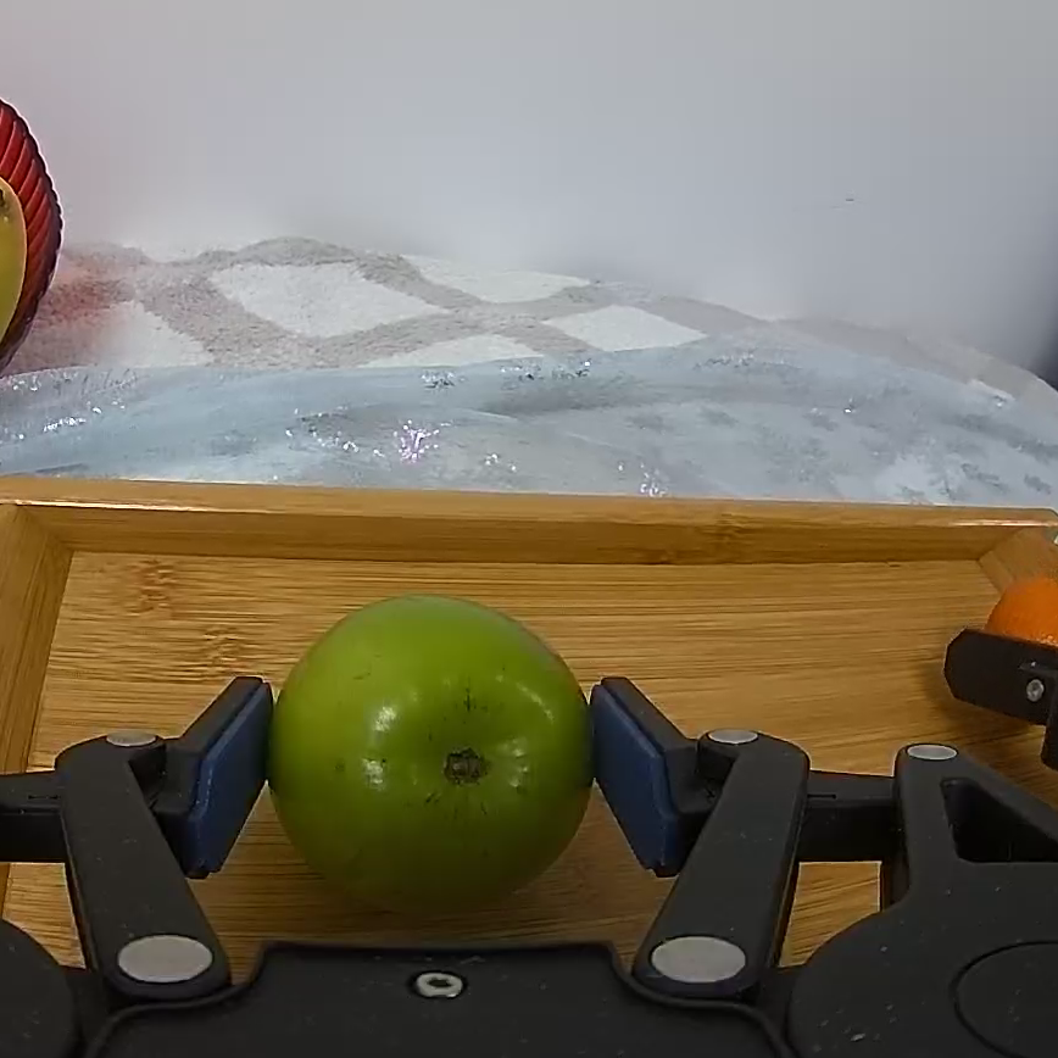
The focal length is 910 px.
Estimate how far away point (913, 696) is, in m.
0.23
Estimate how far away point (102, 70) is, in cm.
44.2
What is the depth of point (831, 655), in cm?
23.7
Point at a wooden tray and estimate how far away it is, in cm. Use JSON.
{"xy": [72, 607], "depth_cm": 21.4}
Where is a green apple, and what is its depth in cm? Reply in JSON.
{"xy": [430, 733], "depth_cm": 12.5}
